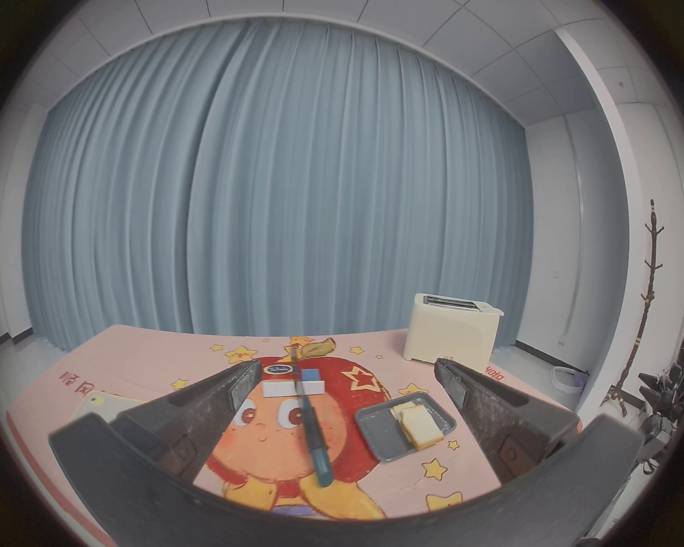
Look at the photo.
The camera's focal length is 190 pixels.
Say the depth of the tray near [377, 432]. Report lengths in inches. approximately 9.2 inches
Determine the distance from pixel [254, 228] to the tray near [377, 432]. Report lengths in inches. approximately 38.8 inches
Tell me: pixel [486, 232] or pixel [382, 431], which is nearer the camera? pixel [382, 431]
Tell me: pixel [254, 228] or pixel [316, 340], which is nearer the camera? pixel [316, 340]
